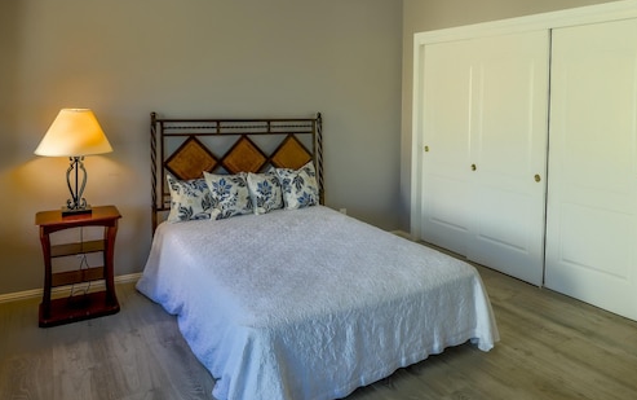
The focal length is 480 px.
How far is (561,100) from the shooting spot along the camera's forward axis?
12.2ft

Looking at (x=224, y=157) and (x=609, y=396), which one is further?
(x=224, y=157)

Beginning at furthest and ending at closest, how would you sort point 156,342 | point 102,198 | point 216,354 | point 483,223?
point 483,223 > point 102,198 > point 156,342 > point 216,354

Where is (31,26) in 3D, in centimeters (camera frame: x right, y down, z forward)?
(-203, -123, 331)

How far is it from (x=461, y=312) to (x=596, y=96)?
1.88m

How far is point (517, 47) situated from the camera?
3986 millimetres

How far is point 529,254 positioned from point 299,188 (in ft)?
6.47

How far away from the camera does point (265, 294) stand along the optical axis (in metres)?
2.40

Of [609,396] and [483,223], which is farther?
[483,223]

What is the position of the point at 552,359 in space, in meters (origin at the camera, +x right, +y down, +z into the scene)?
(1.35, 0.92, 2.89)

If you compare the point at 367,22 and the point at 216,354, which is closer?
the point at 216,354

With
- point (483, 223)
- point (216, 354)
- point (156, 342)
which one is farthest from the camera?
point (483, 223)

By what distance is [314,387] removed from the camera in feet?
7.56

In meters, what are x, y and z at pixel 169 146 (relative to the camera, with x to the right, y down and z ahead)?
(-1.22, -0.44, 3.91)

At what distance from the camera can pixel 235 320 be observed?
2.23 meters

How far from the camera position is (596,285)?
3.63 metres

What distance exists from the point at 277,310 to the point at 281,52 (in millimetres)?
2797

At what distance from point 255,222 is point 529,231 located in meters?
2.23

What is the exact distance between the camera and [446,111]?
474 centimetres

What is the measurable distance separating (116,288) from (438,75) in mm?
3512

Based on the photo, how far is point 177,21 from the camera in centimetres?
382

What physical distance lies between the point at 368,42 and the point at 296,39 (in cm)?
84

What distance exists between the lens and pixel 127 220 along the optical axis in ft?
12.5
